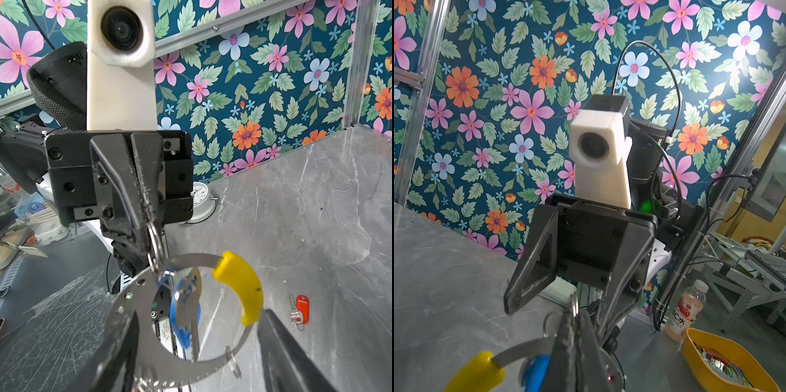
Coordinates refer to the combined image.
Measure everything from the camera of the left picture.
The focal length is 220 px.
how far the red-tagged key @ [302, 308] from gripper fingers
Roughly is fine. Write numbers in words.

Three hundred eighty-three millimetres.

